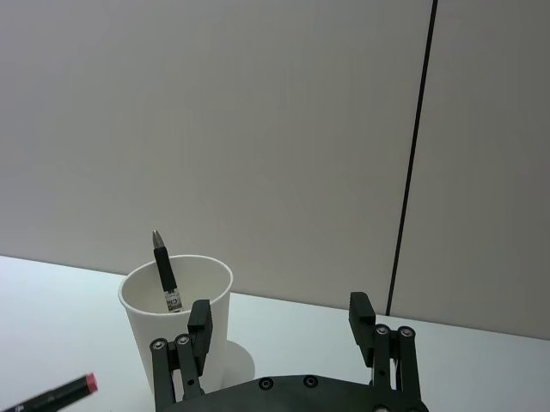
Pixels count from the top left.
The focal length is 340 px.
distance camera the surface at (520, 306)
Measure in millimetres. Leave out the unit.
368
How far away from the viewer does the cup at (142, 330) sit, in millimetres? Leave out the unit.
244
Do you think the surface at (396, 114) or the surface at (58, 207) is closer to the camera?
surface at (396, 114)
